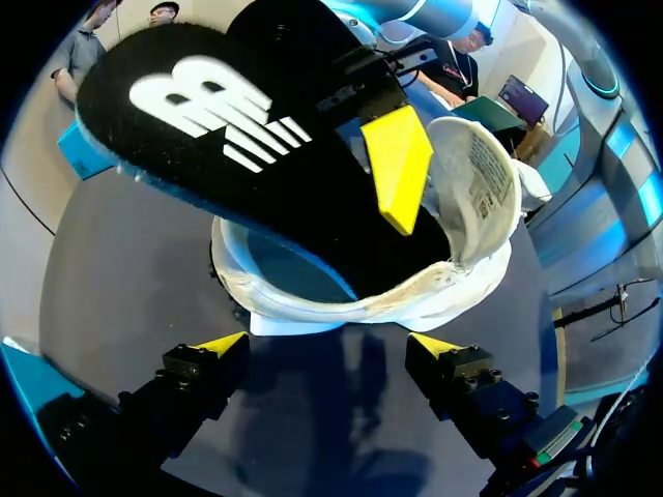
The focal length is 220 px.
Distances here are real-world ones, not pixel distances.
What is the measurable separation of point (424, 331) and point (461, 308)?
1.76 inches

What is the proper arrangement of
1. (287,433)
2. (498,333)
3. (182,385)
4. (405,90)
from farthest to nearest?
(405,90)
(498,333)
(287,433)
(182,385)

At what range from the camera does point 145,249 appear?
19.6 centimetres

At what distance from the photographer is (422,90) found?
1.600 ft

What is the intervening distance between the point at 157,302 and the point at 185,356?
0.166m

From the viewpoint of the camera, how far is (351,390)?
0.166 metres

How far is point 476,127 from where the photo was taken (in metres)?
0.077

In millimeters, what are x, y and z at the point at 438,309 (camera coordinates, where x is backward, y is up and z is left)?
(-161, -46, -90)

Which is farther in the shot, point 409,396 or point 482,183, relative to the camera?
point 409,396

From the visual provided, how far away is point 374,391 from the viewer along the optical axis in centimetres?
16.7

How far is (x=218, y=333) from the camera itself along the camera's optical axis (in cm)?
17.3

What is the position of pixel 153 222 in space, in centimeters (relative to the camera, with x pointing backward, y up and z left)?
(-21.2, 4.0, 22.5)

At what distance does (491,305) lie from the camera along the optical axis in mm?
215

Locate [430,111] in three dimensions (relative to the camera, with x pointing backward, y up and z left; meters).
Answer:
(-0.415, 0.351, -0.248)

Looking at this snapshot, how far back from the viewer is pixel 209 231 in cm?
21.7

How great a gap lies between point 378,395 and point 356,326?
7.0 centimetres

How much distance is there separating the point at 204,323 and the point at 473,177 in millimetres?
240

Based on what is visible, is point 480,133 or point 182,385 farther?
point 480,133

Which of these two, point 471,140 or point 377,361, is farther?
point 377,361

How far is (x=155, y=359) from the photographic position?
14.9 cm

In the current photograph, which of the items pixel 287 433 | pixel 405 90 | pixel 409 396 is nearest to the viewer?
pixel 287 433

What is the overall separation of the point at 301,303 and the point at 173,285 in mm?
167

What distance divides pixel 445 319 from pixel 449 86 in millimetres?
1333
